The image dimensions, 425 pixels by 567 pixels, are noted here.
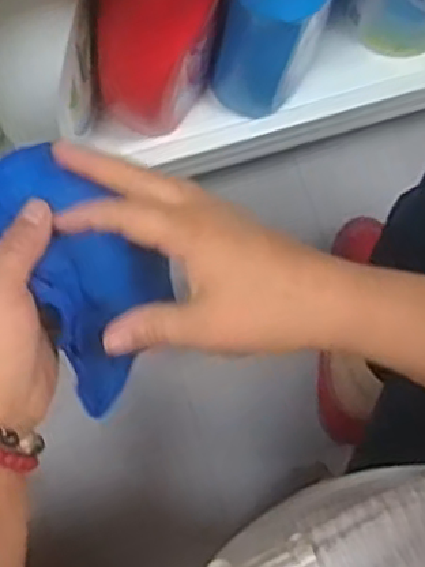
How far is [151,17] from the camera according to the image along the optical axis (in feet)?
1.95

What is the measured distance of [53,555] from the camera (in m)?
0.80

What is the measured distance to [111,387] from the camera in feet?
1.57

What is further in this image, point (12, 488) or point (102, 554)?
point (102, 554)

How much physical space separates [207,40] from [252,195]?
28.5 centimetres

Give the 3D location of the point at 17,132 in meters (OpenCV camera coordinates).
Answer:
(-0.153, -0.118, 0.627)

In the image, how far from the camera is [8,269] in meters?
0.41

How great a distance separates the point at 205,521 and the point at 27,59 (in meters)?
0.52

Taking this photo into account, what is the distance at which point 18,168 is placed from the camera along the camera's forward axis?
0.43 m

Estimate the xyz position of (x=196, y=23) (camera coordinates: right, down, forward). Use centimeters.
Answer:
(-1.2, -20.0, 62.0)

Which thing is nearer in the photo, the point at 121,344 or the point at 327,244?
the point at 121,344

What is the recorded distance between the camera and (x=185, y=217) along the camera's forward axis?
15.97 inches

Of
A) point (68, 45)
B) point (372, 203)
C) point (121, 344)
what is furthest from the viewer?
point (372, 203)

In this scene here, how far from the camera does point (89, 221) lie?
0.42m

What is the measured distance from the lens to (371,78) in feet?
2.71

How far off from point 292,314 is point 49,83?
0.29 meters

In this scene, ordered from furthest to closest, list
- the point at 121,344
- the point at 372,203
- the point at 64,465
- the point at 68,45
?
the point at 372,203 > the point at 64,465 > the point at 68,45 > the point at 121,344

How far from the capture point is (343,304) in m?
0.40

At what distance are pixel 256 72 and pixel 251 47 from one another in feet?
0.12

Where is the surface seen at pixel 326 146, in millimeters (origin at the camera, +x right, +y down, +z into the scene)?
(125, -153, 916)

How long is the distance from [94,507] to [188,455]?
11.2 cm

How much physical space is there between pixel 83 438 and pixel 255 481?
193mm

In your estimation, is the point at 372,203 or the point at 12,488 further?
the point at 372,203
